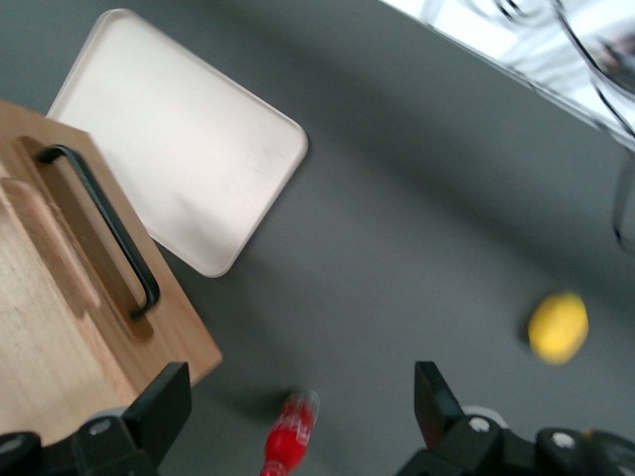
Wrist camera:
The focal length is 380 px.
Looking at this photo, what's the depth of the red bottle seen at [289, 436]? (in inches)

18.1

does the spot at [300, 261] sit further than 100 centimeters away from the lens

No

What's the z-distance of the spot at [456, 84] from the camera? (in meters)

0.538

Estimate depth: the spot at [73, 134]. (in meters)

0.373

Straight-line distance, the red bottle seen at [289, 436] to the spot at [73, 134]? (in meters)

0.409

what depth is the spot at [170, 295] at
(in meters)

0.366

